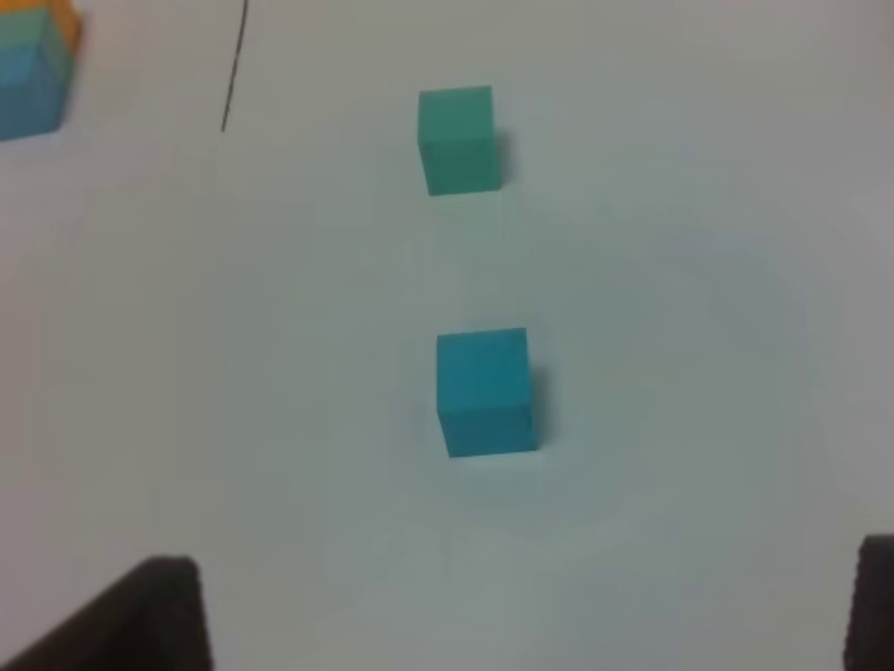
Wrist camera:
Is the teal-green cube at column 457, row 140 left or right of the robot hand?
left
How far away from the viewer does the blue cube at column 483, row 392 sit (centimeters)? Number only.
38.1
How far to the side of the end effector does the blue cube at column 483, row 392 lie (centimeters)? Number only. Count left as positive.
+0.3
